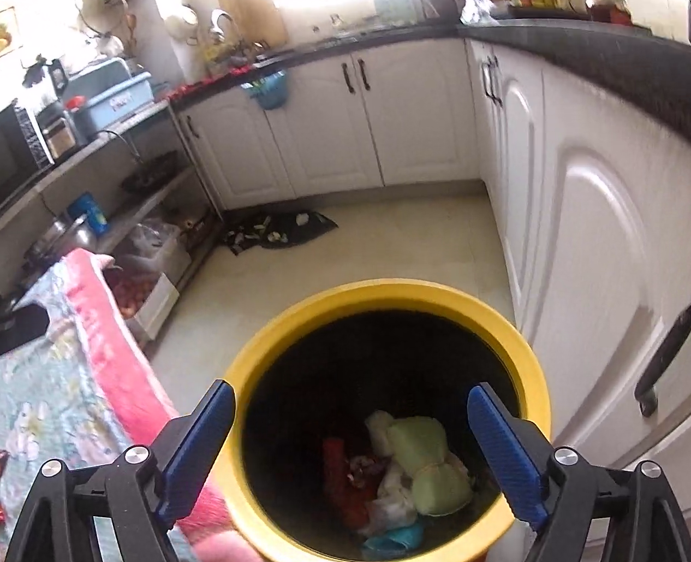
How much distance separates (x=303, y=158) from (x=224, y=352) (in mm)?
853

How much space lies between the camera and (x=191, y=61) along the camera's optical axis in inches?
55.92

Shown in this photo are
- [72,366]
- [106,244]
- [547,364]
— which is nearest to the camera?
[72,366]

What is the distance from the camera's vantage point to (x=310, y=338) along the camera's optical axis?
1.090 feet

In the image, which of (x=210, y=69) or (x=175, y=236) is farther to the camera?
(x=210, y=69)

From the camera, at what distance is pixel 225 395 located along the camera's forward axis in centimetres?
10.2

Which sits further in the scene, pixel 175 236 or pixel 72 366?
pixel 175 236

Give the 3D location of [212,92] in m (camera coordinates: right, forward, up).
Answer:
(-0.567, 1.188, 0.810)

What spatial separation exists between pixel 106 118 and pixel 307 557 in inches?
58.91

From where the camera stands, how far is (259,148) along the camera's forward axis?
1359 mm

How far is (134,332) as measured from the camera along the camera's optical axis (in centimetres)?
108.4

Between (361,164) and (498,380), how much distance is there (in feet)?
4.025

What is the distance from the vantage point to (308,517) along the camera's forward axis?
280 millimetres

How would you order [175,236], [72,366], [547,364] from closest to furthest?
[72,366]
[547,364]
[175,236]

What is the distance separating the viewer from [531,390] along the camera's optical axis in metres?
0.207

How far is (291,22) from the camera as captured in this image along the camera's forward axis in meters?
1.378

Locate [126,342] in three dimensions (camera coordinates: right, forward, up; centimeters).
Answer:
(-25.1, 31.9, -6.7)

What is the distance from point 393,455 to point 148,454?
1.213ft

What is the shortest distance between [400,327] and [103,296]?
440mm

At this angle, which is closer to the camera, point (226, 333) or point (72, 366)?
point (72, 366)

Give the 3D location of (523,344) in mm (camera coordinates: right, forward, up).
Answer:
(141, 235, -49)

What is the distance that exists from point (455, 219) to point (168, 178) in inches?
49.48

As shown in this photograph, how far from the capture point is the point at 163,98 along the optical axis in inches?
48.94
